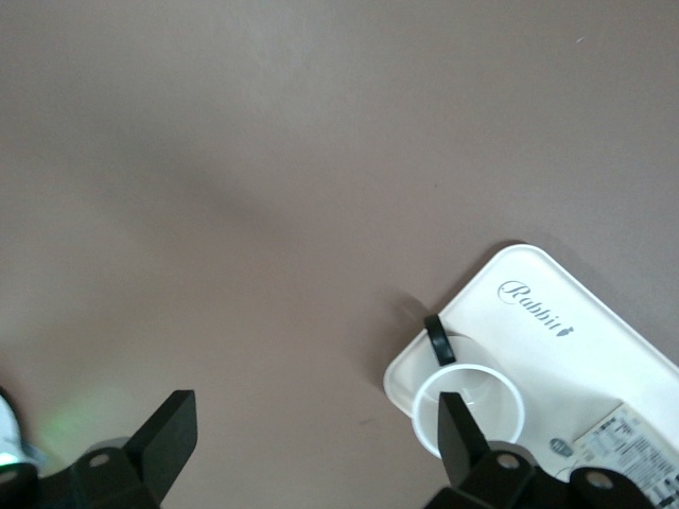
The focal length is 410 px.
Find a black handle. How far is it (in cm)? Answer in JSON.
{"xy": [441, 347], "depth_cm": 36.4}
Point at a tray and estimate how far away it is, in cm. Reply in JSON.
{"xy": [576, 361], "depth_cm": 42.3}
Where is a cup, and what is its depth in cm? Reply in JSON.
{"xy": [472, 384], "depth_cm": 43.5}
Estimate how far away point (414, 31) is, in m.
0.390
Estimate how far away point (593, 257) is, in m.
0.406
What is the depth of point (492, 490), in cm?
9.3
